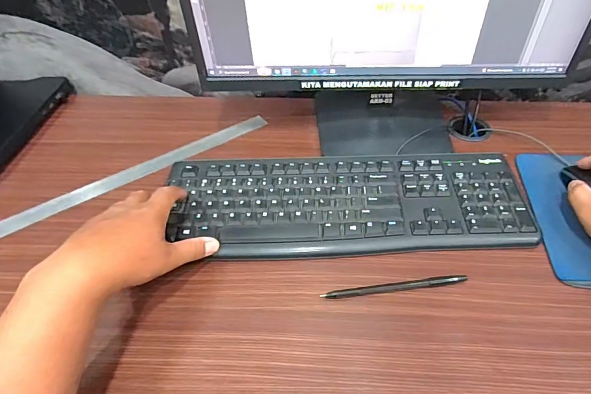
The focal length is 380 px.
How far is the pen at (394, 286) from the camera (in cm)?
38.6
